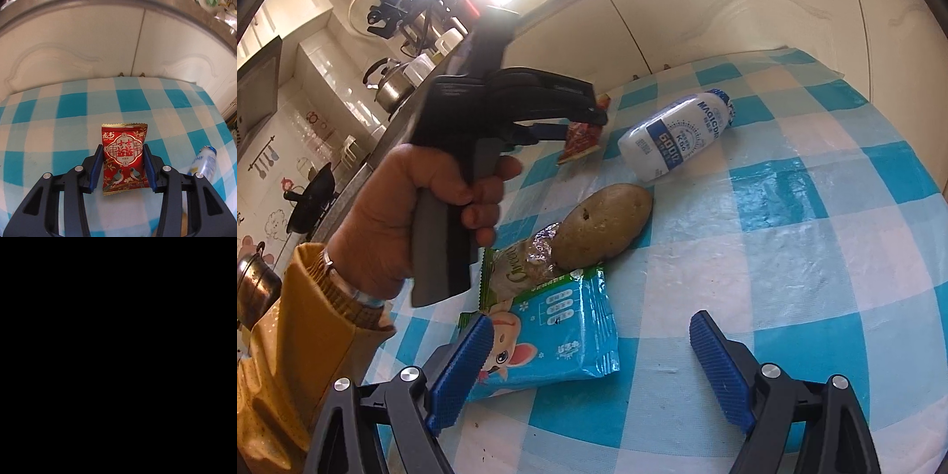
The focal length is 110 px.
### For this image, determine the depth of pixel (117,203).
roughly 10.6 cm

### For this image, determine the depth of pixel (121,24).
roughly 14.5 cm

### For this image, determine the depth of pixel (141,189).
roughly 11.9 cm

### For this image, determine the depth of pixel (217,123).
roughly 19.7 cm

